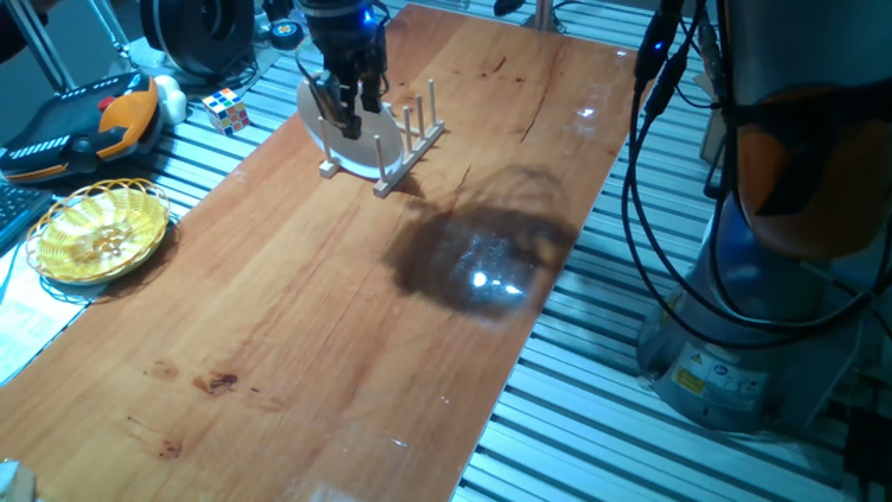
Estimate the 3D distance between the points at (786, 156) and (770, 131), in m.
0.022
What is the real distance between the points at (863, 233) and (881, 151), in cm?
6.2
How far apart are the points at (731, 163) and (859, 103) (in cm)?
10.2
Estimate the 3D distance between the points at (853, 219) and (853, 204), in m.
0.012
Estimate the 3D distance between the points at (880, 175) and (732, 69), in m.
0.130
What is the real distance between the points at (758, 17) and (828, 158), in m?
0.112
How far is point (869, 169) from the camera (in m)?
0.454
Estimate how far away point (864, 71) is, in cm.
43.6
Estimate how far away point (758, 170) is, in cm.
49.3
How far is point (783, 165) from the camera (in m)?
0.477
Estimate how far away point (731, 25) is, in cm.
48.9
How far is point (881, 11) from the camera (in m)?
0.422
